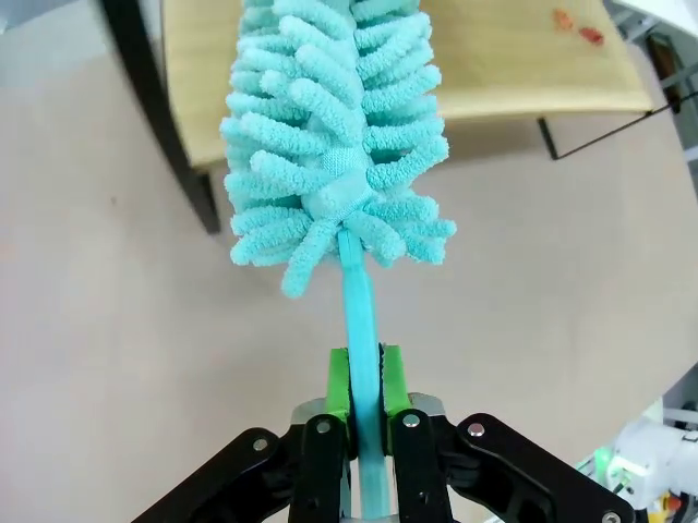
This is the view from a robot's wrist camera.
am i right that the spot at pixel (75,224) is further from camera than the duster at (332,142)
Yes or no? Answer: yes
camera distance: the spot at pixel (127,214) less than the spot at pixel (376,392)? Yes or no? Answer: no
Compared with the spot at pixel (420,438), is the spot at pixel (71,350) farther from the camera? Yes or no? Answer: yes
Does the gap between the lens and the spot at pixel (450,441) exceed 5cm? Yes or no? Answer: yes
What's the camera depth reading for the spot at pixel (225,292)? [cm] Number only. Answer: 33.5
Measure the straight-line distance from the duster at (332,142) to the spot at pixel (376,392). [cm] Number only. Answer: 7.9
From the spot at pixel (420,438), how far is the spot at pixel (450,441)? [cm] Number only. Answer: 1.1
